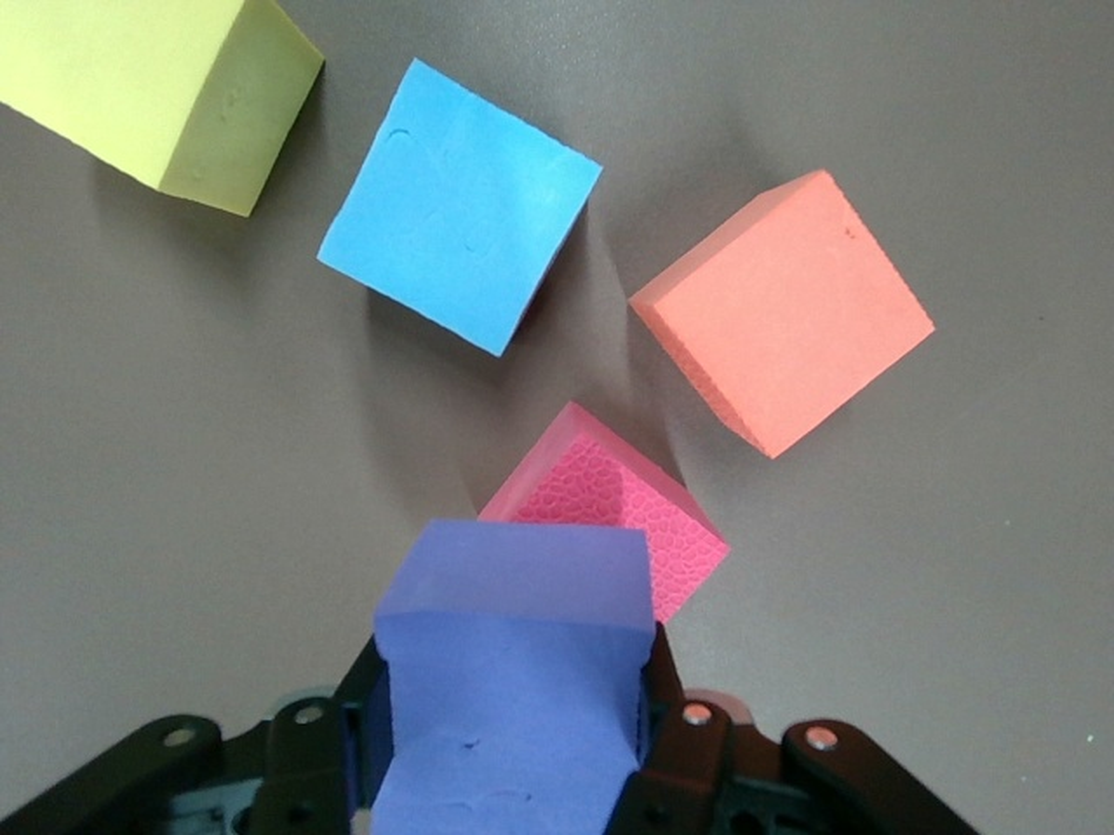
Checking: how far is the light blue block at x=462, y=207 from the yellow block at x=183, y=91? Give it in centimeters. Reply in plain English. ~8.0 centimeters
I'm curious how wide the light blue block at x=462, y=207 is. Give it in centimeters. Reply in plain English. Somewhere near 5.8 centimeters.
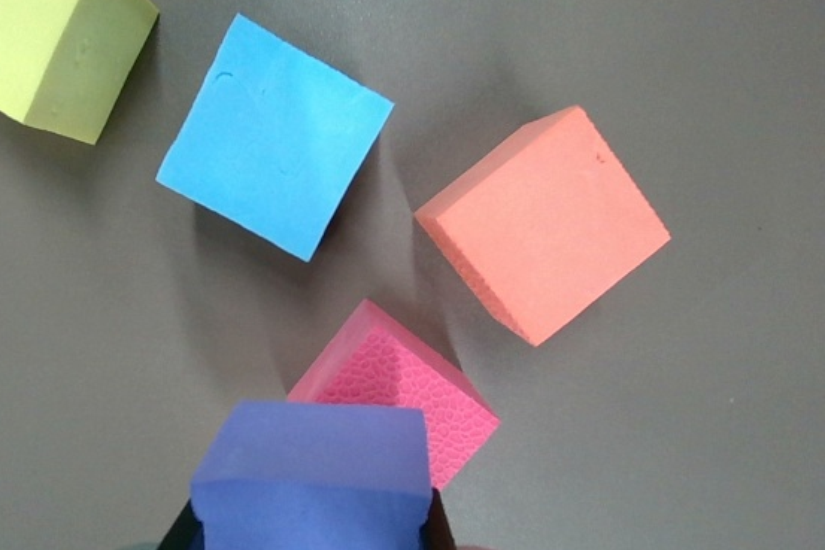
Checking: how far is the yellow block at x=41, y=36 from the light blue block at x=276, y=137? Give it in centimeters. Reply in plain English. ~8.1 centimeters
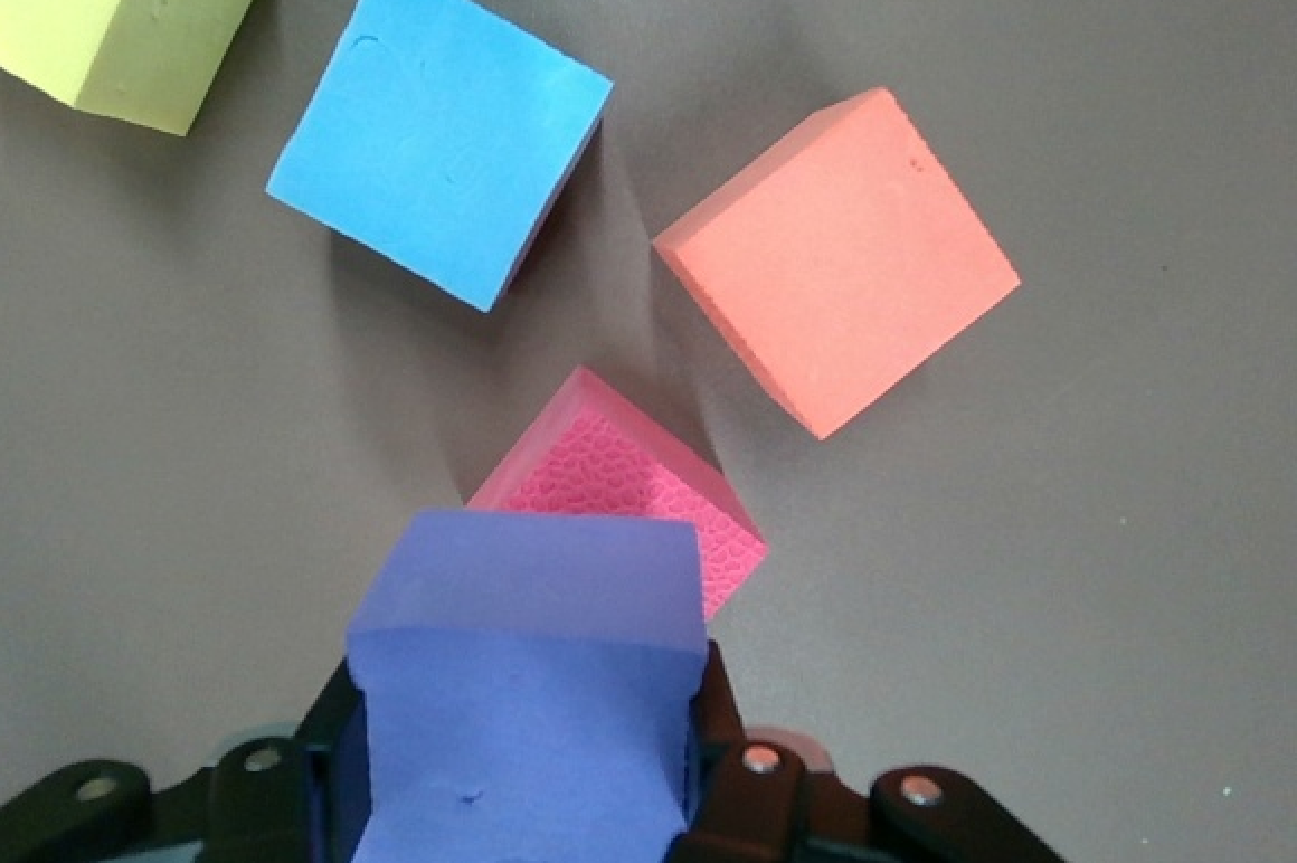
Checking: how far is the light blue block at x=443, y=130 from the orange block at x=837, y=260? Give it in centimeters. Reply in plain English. ~9.7 centimeters
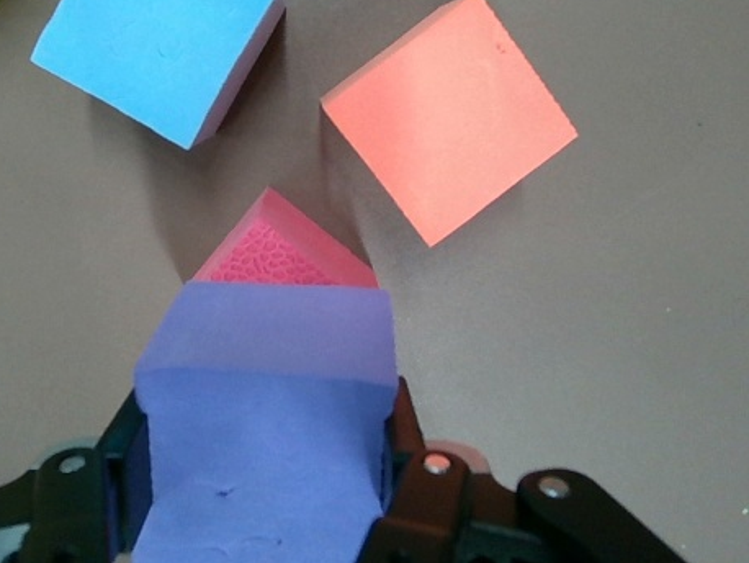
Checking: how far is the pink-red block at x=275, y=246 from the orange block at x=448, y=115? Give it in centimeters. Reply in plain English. ~7.2 centimeters
